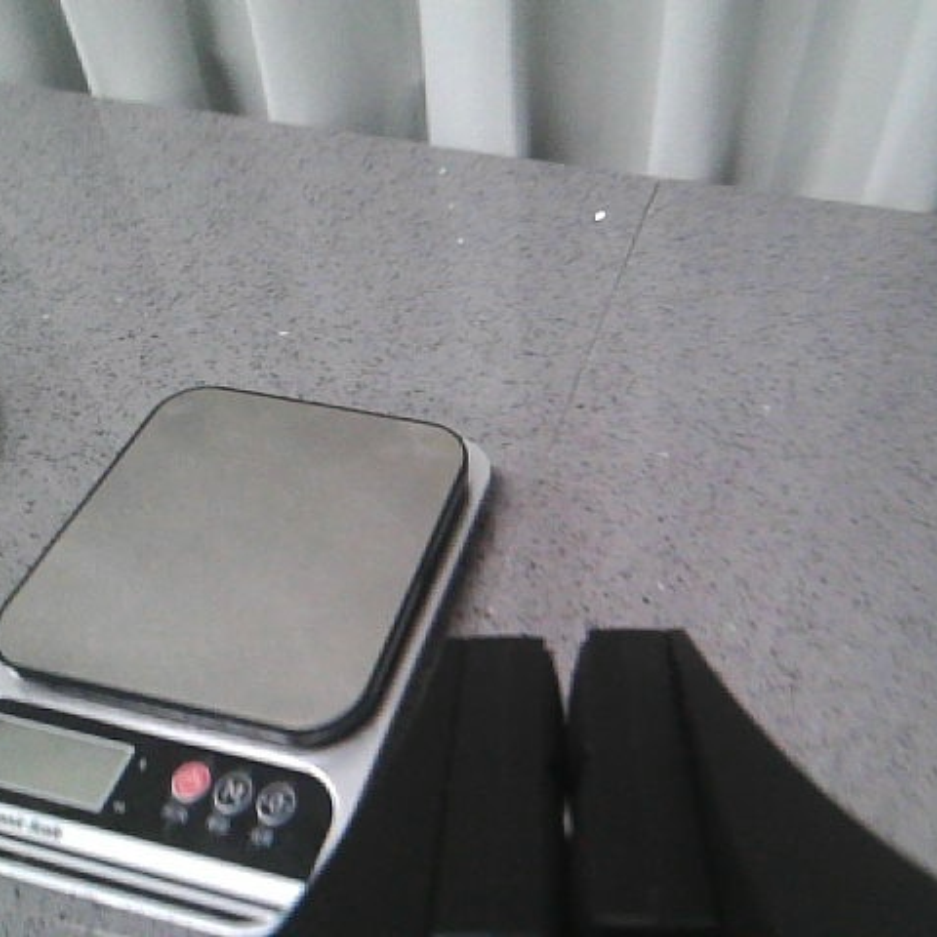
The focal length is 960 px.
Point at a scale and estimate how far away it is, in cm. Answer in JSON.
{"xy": [155, 746], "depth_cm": 31.4}
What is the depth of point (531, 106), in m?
0.603
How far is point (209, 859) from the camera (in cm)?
29.0
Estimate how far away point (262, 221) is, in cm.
57.0
